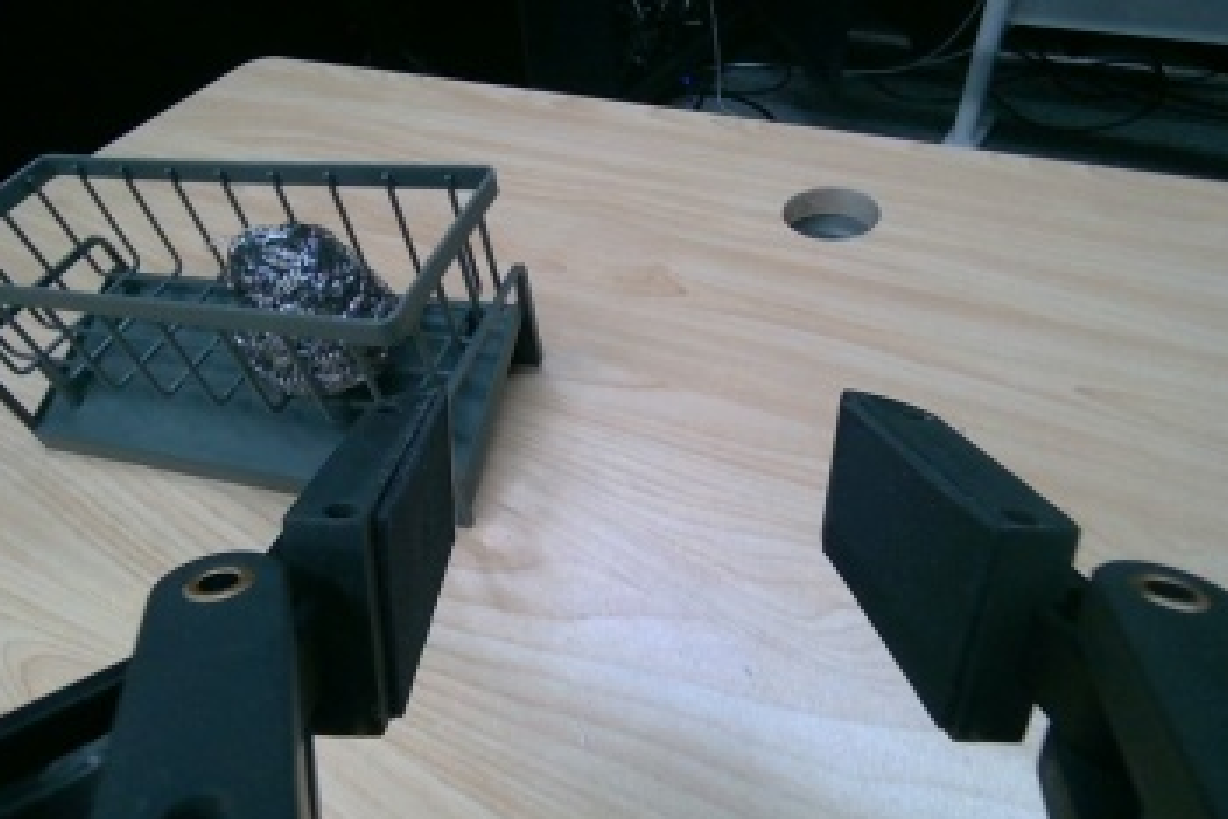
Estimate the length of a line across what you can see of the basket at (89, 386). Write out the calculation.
Physical size ≈ 13.5 cm
Edges: (184, 471), (241, 162)
Size in pixels = sqrt((241 - 184)^2 + (471 - 162)^2) = 314 px
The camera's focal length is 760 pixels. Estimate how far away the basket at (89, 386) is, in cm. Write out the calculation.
Distance from the camera = focal length * physical size / size in pixels = 760 * 13.5 / 314 = 32.7 cm
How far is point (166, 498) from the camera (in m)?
0.333
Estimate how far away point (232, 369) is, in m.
0.339
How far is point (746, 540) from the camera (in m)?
0.279
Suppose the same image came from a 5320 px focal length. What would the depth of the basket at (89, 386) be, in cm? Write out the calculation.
Distance from the camera = focal length * physical size / size in pixels = 5320 * 13.5 / 314 = 228.7 cm
